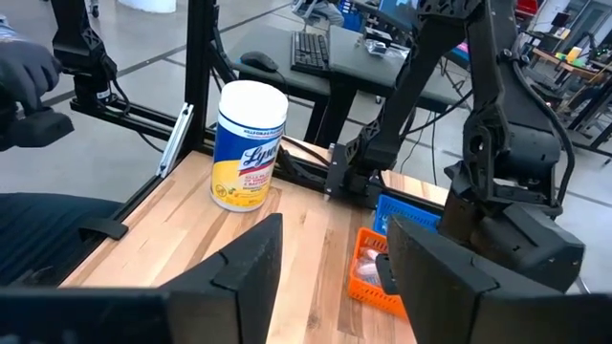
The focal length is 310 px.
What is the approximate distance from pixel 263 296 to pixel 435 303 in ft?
0.14

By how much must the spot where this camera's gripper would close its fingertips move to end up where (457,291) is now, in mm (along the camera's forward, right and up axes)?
(-44, 21, -6)

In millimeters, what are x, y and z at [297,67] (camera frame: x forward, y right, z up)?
(1023, -28, 349)

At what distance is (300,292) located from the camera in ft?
1.53

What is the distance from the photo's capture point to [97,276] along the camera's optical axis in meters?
0.41

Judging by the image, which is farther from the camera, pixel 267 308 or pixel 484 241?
pixel 484 241

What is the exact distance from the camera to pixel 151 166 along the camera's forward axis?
177.6cm

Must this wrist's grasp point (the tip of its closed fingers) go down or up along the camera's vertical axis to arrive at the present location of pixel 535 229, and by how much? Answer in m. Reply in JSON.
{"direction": "down", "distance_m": 0.027}

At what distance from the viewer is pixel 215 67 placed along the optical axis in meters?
0.56

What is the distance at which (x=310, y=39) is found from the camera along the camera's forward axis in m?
1.27

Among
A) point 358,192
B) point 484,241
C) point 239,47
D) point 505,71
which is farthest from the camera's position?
point 239,47

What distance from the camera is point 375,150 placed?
572 mm

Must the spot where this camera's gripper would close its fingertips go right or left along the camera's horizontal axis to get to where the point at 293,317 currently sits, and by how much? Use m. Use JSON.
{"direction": "left", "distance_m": 0.029}

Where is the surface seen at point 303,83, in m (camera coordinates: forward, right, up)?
(0.962, -0.009, 0.277)

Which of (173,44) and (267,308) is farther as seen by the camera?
(173,44)

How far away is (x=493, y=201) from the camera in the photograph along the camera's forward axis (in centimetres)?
27.6

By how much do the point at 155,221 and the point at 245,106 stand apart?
0.24m

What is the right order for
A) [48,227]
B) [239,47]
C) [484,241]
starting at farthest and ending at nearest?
[239,47] → [48,227] → [484,241]

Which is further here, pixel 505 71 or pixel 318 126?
pixel 318 126

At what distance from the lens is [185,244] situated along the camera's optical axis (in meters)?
0.48

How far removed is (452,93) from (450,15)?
0.69 metres

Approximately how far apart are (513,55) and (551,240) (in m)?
0.19

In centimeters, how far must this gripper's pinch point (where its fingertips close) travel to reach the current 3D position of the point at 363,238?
43.4

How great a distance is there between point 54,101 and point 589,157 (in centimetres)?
542.4

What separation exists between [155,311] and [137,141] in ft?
7.07

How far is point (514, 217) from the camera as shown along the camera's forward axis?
263 mm

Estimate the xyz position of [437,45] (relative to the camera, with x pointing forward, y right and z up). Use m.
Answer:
(0.448, 0.190, 0.185)
